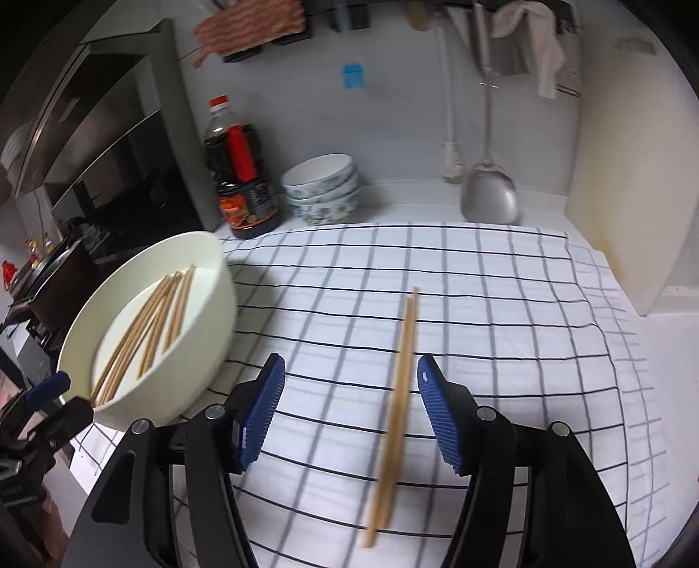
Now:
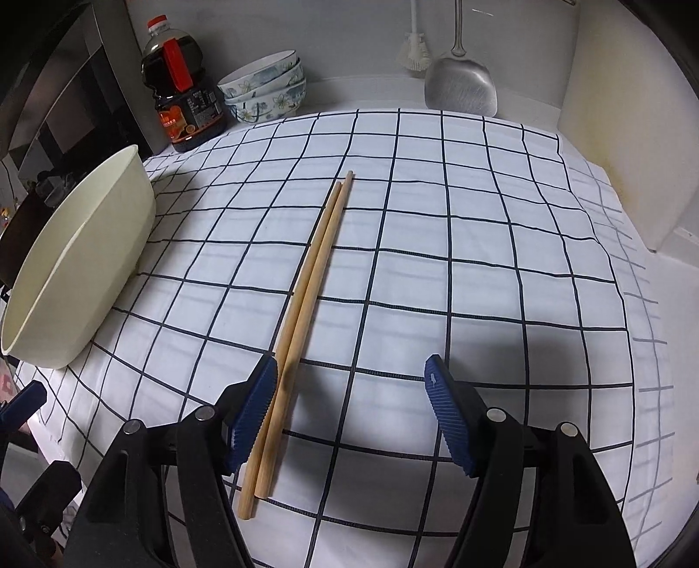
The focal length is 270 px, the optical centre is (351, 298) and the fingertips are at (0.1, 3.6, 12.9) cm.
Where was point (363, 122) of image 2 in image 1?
[416, 236]
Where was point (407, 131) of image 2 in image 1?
[452, 246]
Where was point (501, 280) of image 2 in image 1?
[528, 369]
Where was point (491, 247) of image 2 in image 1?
[521, 346]
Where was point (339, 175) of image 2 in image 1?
[405, 289]
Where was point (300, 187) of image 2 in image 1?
[375, 298]
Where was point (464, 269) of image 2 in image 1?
[504, 364]
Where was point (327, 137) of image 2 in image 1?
[388, 250]
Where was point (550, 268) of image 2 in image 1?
[561, 354]
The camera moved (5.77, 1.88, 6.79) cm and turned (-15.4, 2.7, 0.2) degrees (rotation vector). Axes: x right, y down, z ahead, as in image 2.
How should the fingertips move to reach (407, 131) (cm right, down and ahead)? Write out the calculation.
Same point in image 1: (452, 246)
Lens distortion: noticeable, but triangulation still works here
With the camera's turn undone = (452, 246) rotated by (15.4, -2.7, -0.2) degrees = (446, 166)
Disparity in x = 446 - 407 = 39 px
Pixels from centre = 446 - 351 = 95 px
Depth = (focal length · move right - pixels from centre · move ahead) / disparity = (270 · 5.77 - 95 · 6.79) / 39 = (1557.9 - 645.05) / 39 = 912.85 / 39 = 23.4 cm
Right of the camera ≈ 5.8 cm
Down from the camera ≈ -17.1 cm
Offset = (right, down, depth) - fingertips = (5.8, -17.1, 23.4) - (0.1, 3.6, 12.9) = (5.7, -20.7, 10.5) cm
Between the fingers? no
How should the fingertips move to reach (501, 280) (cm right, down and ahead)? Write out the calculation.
Same point in image 1: (528, 369)
Lens distortion: too large to triangulate
Depth ≈ 14.9 cm
Right of the camera ≈ 9.4 cm
Down from the camera ≈ -1.1 cm
Offset = (right, down, depth) - fingertips = (9.4, -1.1, 14.9) - (0.1, 3.6, 12.9) = (9.3, -4.7, 2.0) cm
Between the fingers? no
